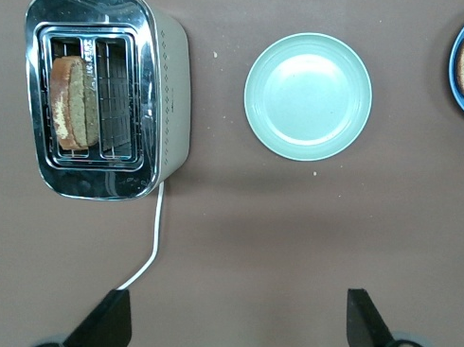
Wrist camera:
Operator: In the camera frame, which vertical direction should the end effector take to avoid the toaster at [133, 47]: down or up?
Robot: down
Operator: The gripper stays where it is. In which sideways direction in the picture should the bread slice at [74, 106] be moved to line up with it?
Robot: right
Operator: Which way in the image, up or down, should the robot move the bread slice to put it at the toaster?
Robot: up
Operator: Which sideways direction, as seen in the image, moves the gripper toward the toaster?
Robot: left
